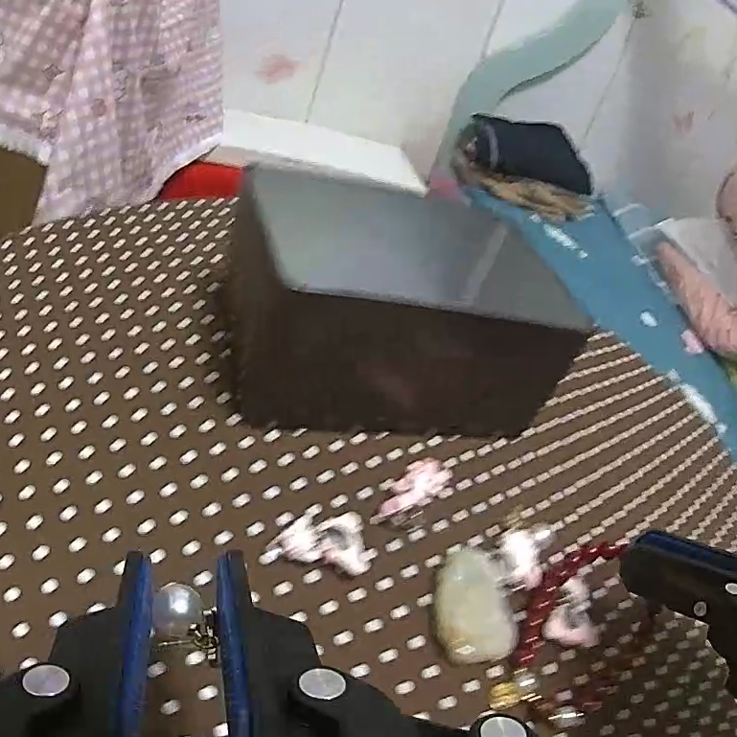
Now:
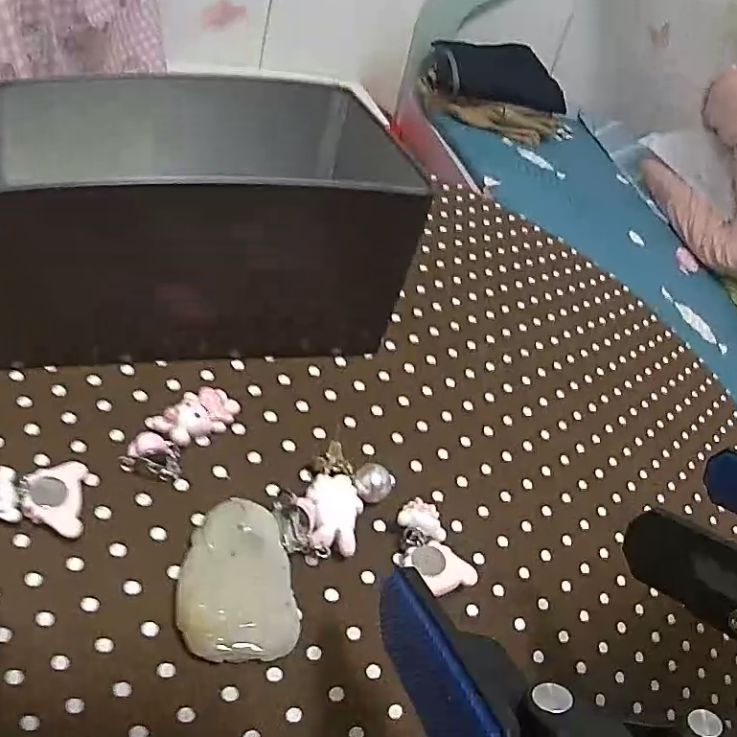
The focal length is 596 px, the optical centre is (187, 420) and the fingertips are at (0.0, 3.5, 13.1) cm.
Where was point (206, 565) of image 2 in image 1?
[455, 595]
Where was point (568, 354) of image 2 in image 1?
[642, 441]
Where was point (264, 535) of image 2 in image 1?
[485, 573]
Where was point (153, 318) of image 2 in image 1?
[375, 400]
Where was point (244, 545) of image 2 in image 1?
[475, 581]
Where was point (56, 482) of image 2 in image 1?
[336, 531]
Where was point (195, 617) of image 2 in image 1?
[453, 632]
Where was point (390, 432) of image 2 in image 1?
[542, 499]
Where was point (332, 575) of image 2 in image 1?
[521, 602]
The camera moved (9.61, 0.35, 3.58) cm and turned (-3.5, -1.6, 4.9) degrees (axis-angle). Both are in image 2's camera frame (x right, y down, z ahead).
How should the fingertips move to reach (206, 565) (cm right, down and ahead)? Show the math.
Match in image 1: (455, 595)
Lens distortion: too large to triangulate
Depth ≈ 14.6 cm
Right of the camera = (x - centre x) × depth / focal length = (206 - 187) × 14.6 / 596 = 0.5 cm
Down from the camera = (y - centre y) × depth / focal length = (565 - 420) × 14.6 / 596 = 3.6 cm
Offset = (right, down, depth) - fingertips = (0.5, 3.6, 14.6) - (0.0, 3.5, 13.1) = (0.5, 0.1, 1.5) cm
Between the fingers? maybe
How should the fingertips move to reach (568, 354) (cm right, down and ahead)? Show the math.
Match in image 1: (642, 441)
Lens distortion: too large to triangulate
Depth ≈ 22.1 cm
Right of the camera ≈ 16.7 cm
Down from the camera ≈ -2.9 cm
Offset = (right, down, depth) - fingertips = (16.7, -2.9, 22.1) - (0.0, 3.5, 13.1) = (16.7, -6.4, 9.0) cm
Between the fingers? no
